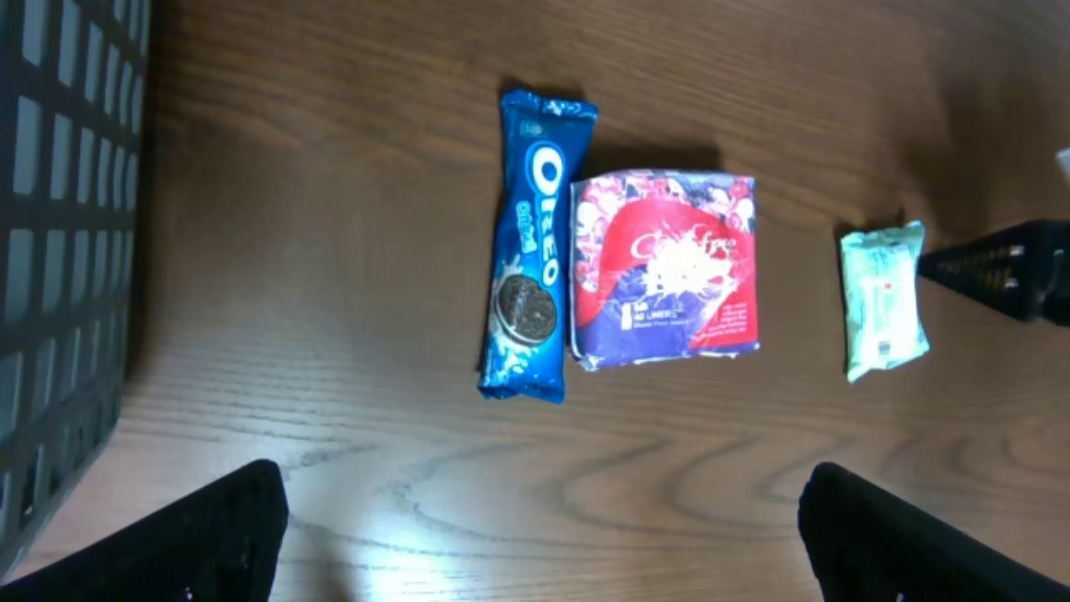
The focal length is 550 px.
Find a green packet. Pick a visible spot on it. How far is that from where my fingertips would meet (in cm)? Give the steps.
Where the fingertips would meet: pixel (533, 494), depth: about 9.5 cm
Green packet: pixel (886, 335), depth: about 46.5 cm
Ahead = object depth - fingertip depth = 46.5 - 9.5 = 37.0 cm
Right of the fingertips: about 30.1 cm
Down from the fingertips: about -0.5 cm
Total distance = sqrt(ahead^2 + right^2 + down^2) = sqrt(37.0^2 + 30.1^2 + (-0.5)^2) = 47.7 cm
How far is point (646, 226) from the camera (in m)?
0.335
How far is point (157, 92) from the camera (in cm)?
29.1
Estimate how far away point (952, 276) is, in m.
0.381
